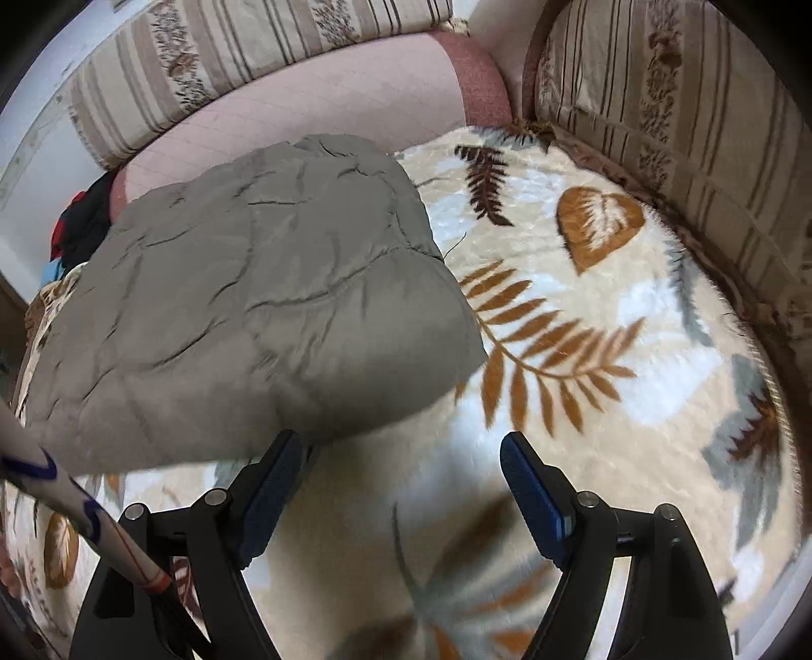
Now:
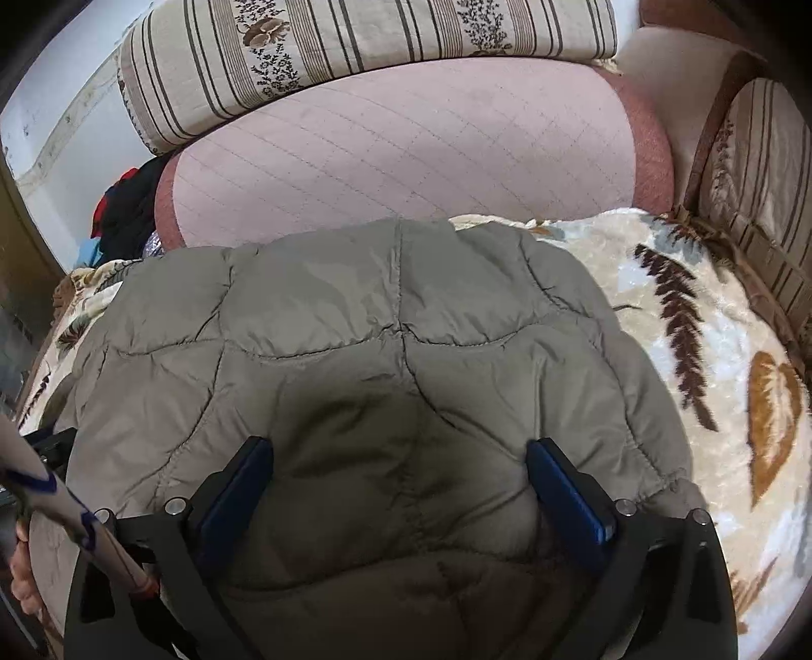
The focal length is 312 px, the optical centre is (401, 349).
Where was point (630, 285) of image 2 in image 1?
[446, 169]
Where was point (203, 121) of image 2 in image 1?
[143, 137]
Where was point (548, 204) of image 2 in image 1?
[392, 142]
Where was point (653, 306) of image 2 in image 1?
[461, 175]
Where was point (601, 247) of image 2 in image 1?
[430, 156]
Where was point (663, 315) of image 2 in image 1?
[467, 178]
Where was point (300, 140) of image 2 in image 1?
[214, 137]
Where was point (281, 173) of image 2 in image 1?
[203, 162]
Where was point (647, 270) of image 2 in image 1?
[465, 159]
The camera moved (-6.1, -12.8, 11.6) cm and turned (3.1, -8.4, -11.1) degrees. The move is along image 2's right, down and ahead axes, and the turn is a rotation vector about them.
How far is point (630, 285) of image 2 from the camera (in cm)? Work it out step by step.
Match in image 1: (446, 169)
Lens distortion: too large to triangulate
Depth ~ 21.9 cm
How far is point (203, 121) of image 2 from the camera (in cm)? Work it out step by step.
Match in image 1: (143, 137)
Lens distortion: too large to triangulate
Depth ~ 28.3 cm
